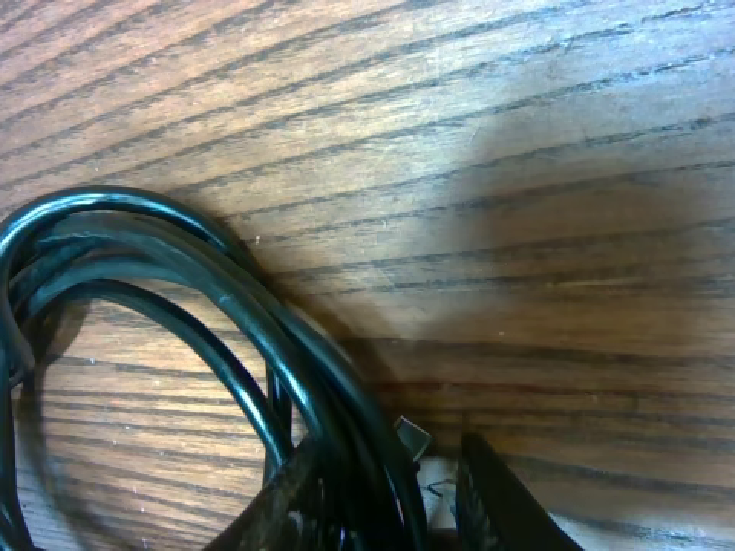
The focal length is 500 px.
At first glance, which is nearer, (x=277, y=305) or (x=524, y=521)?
(x=524, y=521)

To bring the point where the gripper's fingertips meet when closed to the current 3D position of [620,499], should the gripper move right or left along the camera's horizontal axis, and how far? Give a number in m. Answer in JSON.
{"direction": "right", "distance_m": 0.038}

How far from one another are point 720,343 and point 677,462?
0.073ft

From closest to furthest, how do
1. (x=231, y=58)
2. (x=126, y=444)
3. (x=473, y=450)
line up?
(x=473, y=450) → (x=231, y=58) → (x=126, y=444)

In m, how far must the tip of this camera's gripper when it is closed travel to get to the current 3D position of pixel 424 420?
0.008

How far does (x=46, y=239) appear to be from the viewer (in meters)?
0.118

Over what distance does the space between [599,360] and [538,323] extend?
12mm

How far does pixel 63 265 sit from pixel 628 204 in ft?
0.401

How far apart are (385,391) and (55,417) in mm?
99

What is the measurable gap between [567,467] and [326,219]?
0.066 metres

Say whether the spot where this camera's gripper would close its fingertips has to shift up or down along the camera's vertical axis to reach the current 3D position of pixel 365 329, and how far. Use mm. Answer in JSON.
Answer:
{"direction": "up", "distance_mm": 24}

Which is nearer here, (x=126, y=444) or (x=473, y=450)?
(x=473, y=450)

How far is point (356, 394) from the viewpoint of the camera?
0.092 m

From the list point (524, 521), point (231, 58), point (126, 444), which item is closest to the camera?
point (524, 521)

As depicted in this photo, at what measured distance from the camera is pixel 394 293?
9.7 centimetres

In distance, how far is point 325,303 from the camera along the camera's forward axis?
10.3cm

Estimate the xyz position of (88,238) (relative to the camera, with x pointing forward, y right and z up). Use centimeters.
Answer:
(11.4, -6.1, 0.8)

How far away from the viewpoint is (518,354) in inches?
3.51

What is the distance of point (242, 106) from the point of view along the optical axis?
10.4 centimetres

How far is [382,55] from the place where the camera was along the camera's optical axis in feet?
0.298

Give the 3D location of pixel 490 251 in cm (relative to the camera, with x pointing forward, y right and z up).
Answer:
(8.8, 2.2, 0.4)

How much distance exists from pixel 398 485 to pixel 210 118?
8.4cm

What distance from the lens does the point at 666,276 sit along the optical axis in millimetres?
77

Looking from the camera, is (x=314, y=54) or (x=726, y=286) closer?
(x=726, y=286)

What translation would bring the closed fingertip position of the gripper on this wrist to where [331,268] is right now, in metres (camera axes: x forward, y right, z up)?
(0.007, -0.015, 0.036)

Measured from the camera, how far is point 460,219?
90 millimetres

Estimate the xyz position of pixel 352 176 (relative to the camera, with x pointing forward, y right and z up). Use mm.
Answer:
(97, -3, 19)
